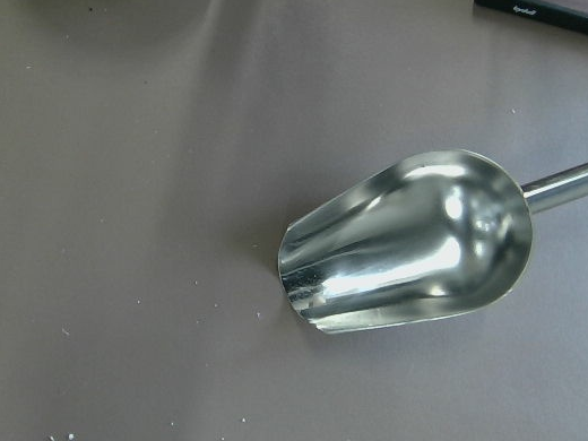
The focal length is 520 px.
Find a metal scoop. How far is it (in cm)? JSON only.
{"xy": [427, 240], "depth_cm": 32.1}
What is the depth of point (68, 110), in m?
0.34
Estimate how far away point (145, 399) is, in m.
0.32
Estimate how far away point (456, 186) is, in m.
0.32
